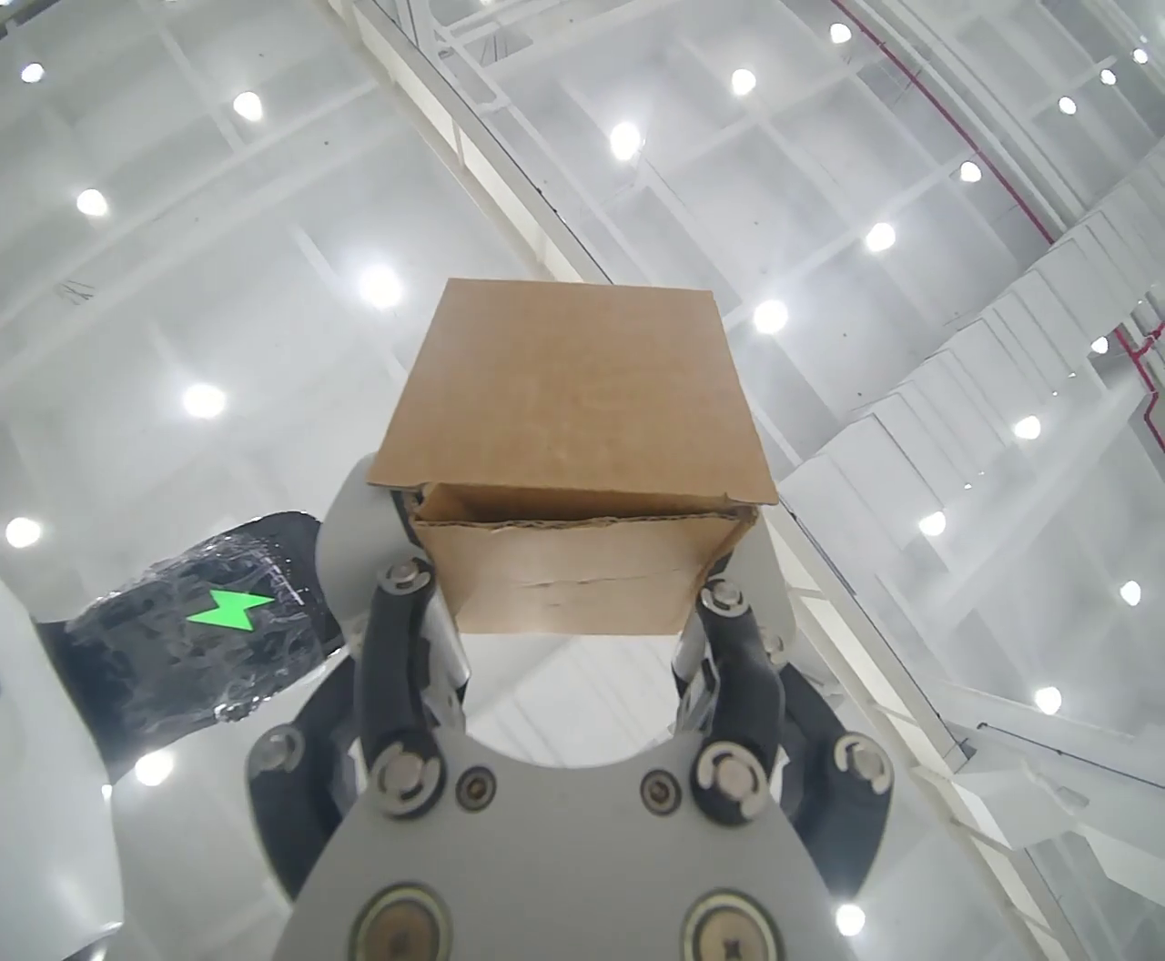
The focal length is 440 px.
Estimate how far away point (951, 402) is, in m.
3.778
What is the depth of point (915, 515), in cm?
371.6
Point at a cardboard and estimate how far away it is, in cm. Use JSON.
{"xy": [572, 439], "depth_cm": 9.4}
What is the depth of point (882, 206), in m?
4.145
